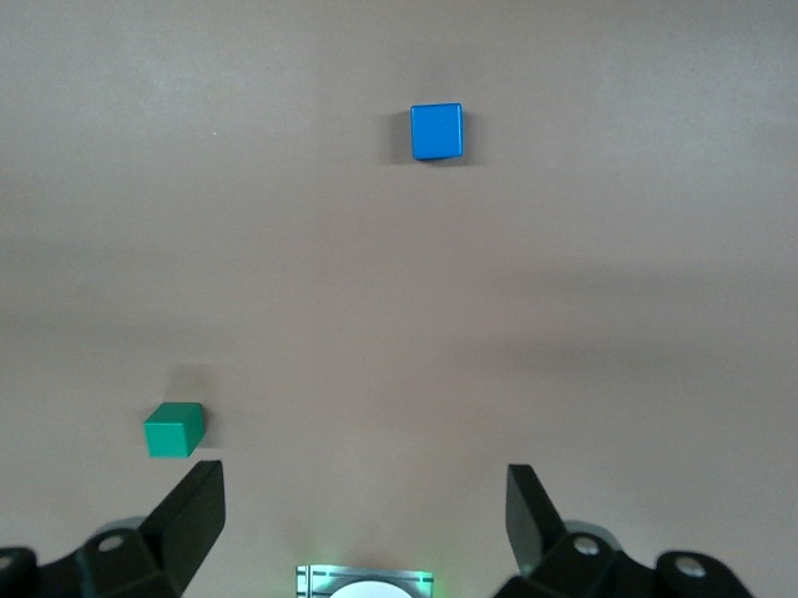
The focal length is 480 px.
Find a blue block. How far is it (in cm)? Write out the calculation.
Location: (437, 123)
Edge pixels: (435, 105), (438, 159)
Apparent size = √((438 - 435)² + (159 - 105)²) = 54 px
Physical size ≈ 5.0 cm
Depth = focal length · physical size / apparent size = 480 · 5.0 / 54 = 44.4 cm
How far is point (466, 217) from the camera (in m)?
0.54
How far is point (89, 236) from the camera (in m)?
0.55
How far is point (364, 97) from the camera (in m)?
0.51
